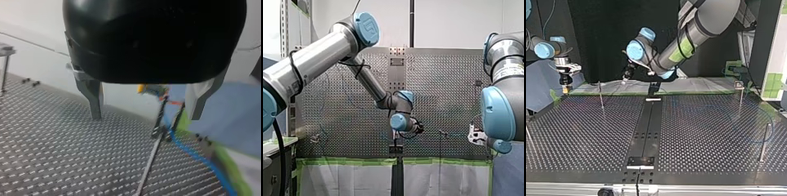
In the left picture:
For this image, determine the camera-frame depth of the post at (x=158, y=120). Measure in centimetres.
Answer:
Roughly 33.4 centimetres.
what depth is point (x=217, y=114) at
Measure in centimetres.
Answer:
Roughly 101.1 centimetres.
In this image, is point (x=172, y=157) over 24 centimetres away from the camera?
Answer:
Yes.
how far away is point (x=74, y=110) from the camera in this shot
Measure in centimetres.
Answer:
Roughly 62.9 centimetres.
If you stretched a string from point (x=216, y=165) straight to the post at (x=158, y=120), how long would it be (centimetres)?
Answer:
Roughly 33.4 centimetres.
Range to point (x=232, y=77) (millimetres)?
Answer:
Roughly 1319 millimetres.
